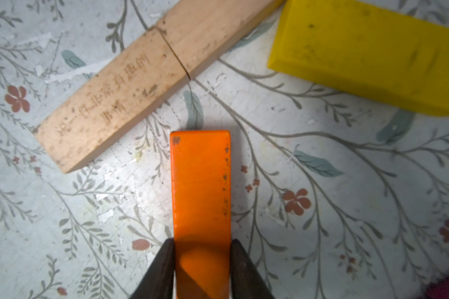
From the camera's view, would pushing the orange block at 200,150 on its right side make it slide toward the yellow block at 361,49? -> no
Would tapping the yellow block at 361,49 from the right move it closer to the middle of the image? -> yes
